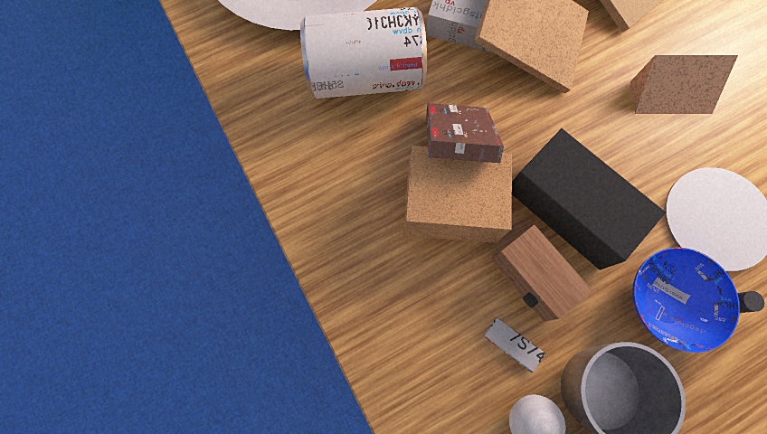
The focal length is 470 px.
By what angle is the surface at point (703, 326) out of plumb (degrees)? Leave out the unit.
46

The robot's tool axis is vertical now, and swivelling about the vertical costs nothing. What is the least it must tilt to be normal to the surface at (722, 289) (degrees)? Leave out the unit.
60

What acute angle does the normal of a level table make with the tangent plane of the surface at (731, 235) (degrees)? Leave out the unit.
90

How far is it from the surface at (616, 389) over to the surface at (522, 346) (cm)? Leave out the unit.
8.6

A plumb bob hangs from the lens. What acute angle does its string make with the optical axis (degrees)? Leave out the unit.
15

